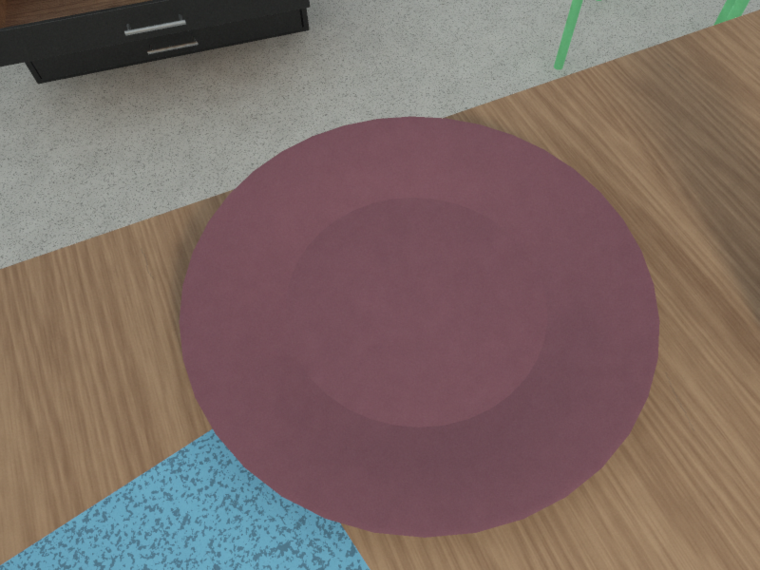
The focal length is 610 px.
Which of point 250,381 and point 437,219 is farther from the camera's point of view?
point 437,219

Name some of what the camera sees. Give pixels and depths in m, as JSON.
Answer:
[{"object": "plate", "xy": [419, 326], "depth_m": 0.339}]

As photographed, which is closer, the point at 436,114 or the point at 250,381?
the point at 250,381

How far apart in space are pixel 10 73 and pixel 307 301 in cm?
197.9

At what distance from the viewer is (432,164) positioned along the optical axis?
390 mm

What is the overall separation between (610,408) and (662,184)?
0.17m

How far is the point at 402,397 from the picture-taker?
1.042 feet

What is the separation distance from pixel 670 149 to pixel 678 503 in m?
0.23

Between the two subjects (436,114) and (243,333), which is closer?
(243,333)

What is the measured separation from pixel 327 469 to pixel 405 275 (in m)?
0.12

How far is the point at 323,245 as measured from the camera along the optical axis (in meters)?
0.37

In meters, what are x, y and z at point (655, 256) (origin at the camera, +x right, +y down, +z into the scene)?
(0.166, -0.017, 0.365)

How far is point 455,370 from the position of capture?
0.33m

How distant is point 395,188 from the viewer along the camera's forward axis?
387 mm

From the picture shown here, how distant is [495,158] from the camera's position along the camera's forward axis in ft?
1.27

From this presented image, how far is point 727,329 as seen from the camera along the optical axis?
340 millimetres

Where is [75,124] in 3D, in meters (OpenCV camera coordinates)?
(-0.877, -0.461, 1.745)

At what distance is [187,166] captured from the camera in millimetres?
1657
